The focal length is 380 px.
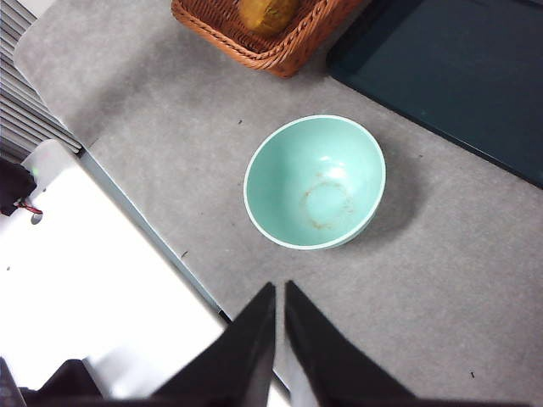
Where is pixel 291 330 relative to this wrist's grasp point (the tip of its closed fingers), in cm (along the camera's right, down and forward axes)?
(0.2, 0.4, -2.4)

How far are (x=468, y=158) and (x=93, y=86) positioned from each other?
19.59 inches

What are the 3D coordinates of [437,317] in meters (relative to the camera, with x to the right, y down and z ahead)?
(0.123, 0.089, 0.298)

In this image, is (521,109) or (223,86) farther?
(223,86)

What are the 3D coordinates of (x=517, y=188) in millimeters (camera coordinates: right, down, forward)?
(192, -11, 310)

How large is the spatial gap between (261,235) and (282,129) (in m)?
0.11

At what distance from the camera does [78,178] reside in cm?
49.0

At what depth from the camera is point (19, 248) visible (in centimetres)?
48.1

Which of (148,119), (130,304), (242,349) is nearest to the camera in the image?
(242,349)

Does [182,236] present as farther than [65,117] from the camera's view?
No

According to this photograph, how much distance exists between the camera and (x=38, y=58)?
628 millimetres

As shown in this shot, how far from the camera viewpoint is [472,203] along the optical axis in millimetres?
318

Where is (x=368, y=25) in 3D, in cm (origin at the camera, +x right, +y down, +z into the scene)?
(9.8, -19.3, 41.6)

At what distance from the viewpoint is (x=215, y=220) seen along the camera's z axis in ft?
1.31

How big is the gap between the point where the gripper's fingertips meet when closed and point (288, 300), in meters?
0.02

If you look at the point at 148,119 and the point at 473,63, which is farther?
the point at 148,119

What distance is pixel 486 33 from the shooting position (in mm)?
363

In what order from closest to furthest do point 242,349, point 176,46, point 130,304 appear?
point 242,349
point 130,304
point 176,46

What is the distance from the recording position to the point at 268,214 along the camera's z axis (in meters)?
0.33

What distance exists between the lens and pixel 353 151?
34.5 cm

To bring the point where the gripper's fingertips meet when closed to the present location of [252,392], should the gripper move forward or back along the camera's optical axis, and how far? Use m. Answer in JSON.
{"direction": "back", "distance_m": 0.044}

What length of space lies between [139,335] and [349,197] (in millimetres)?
246

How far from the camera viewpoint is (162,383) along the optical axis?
353 millimetres

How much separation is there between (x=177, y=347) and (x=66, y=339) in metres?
0.14

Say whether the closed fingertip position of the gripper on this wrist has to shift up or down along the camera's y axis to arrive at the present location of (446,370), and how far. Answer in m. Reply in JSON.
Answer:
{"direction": "down", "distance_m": 0.095}

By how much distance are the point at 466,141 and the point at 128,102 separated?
41.3 cm

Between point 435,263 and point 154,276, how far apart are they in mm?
272
